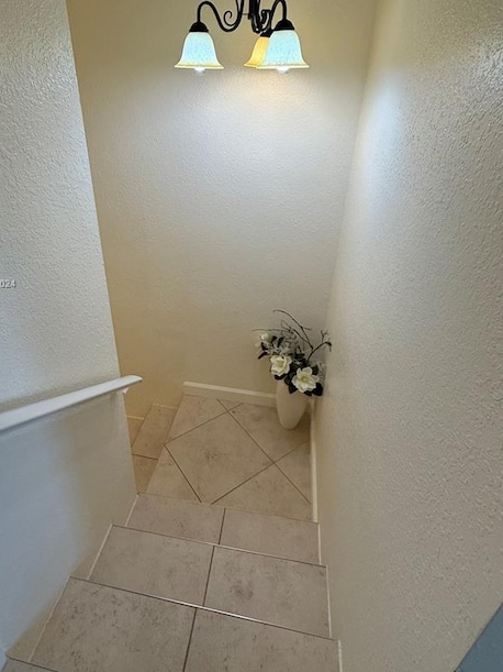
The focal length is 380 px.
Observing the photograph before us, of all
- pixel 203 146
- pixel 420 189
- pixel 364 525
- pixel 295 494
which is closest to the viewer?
pixel 420 189

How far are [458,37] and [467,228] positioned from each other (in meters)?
0.44

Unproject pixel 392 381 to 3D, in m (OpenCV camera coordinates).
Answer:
(0.35, 0.10, 1.03)

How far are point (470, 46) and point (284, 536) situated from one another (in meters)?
2.04

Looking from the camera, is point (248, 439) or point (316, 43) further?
point (248, 439)

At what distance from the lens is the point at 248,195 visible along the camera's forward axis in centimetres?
215

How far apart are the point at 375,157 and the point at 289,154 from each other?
68cm

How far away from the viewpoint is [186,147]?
2.03 metres

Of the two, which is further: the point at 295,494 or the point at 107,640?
the point at 295,494

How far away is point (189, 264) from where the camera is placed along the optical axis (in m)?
2.46

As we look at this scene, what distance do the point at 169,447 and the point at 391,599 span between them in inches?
73.7

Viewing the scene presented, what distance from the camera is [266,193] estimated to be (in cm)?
213

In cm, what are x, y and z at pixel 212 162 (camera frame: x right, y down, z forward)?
(-23, -100, 206)

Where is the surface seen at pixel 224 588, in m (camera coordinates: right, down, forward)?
(-0.12, 0.98, 1.67)

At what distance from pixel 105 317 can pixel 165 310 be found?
4.02 feet

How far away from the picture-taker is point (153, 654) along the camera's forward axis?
139cm

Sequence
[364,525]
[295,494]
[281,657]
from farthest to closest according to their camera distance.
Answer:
[295,494] → [281,657] → [364,525]

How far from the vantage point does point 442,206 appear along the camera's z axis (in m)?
0.79

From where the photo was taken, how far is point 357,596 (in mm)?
1242

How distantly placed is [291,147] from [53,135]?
4.40ft

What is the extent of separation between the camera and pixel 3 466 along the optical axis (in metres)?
1.06

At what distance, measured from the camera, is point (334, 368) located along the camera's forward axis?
2.02m

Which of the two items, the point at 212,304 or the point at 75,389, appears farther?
the point at 212,304
